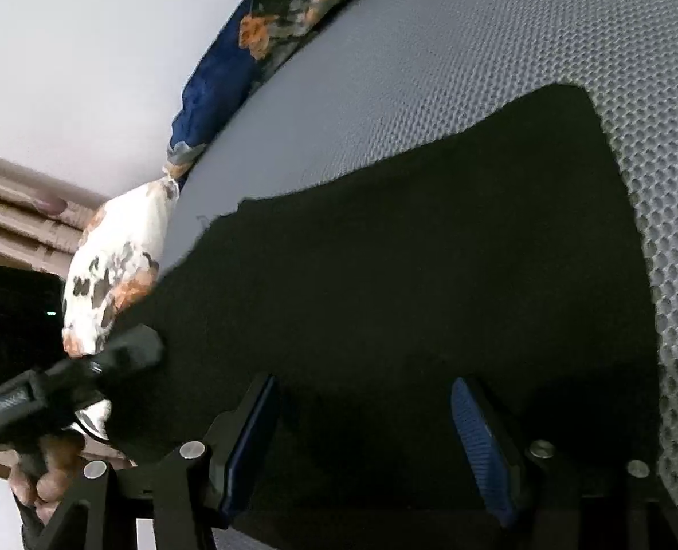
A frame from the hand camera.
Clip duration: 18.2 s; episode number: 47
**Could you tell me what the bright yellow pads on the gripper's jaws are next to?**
The pads are blue, not yellow; they're next to black fabric.

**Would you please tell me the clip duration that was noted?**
18.2 s

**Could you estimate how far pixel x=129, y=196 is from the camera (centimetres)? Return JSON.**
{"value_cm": 79}

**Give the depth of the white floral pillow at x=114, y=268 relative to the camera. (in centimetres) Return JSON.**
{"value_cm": 70}

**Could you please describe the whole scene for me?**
A piece of black fabric lies on a grey, mesh-textured surface, with the dark jaws of a gripper in front of it. Floral-patterned fabric items that look like pillows rest along the far edge. At the left, a hand is visible near another dark device.

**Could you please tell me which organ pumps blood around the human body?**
The heart

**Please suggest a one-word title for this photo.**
Fabric

